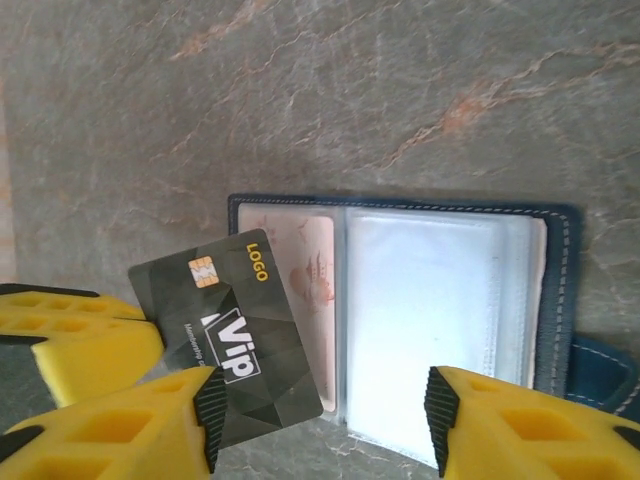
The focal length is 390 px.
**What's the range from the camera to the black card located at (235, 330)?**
~15.5 centimeters

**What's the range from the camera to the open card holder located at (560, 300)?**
~11.6 centimeters

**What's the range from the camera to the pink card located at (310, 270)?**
~17.0 centimeters

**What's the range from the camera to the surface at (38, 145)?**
~39.7 centimeters

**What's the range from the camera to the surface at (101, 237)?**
~32.7 centimeters

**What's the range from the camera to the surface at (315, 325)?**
~17.2 centimeters

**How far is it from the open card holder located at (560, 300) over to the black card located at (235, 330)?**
~11.4 centimeters

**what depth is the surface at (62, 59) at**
~33.5 centimeters

